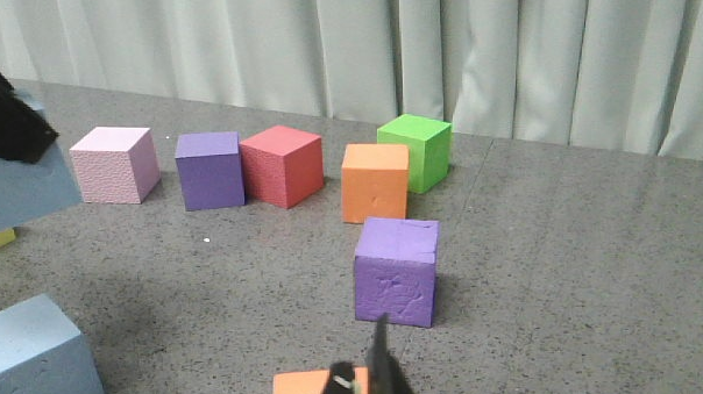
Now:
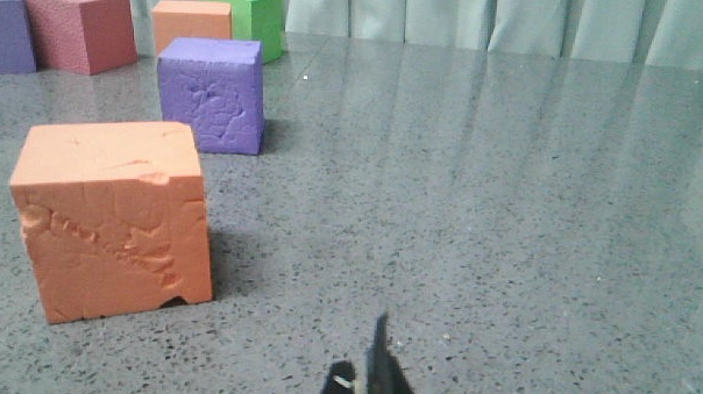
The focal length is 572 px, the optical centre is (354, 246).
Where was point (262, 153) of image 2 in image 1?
[434, 326]
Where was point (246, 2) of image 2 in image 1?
[420, 141]
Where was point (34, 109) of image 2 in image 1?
[248, 259]
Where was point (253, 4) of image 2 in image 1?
[427, 142]
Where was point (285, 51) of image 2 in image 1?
[451, 166]
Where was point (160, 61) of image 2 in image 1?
[356, 256]
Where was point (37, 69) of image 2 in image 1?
[245, 201]
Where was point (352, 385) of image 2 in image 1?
on the gripper
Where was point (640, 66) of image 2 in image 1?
out of view
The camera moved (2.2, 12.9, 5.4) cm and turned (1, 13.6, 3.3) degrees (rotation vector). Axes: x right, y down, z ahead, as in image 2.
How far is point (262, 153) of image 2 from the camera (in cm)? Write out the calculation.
In image 1: (434, 326)
Lens distortion: small
Corrected for the turn = (434, 326) rotated by (-1, -13.6, -3.3) degrees = (302, 335)
Disparity in y = 335 − 153 = 182 px
Pixels from centre = 335 − 246 = 89 px
Depth = (focal length × move down − pixels from centre × move ahead) / disparity = (572 × 12.9 − 89 × 5.4) / 182 = (7378.8 − 480.6) / 182 = 6898.2 / 182 = 37.9 cm
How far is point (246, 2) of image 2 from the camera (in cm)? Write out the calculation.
In image 1: (420, 141)
Lens distortion: small
Corrected for the turn = (420, 141) rotated by (-1, -13.6, -3.3) degrees = (278, 151)
Disparity in y = 151 − 2 = 149 px
Pixels from centre = 151 − 246 = -95 px
Depth = (focal length × move down − pixels from centre × move ahead) / disparity = (572 × 12.9 − (-95) × 5.4) / 149 = (7378.8 − (-513)) / 149 = 7891.8 / 149 = 53.0 cm
